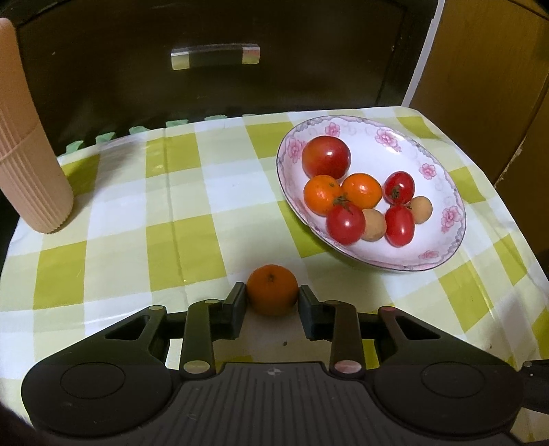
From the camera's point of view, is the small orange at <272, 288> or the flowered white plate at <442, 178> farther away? flowered white plate
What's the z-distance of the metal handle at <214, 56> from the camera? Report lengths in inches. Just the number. 8.1
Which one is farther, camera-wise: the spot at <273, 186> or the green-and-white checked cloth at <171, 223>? spot at <273, 186>
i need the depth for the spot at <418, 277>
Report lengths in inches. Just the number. 7.4
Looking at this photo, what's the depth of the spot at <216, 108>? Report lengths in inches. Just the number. 10.6
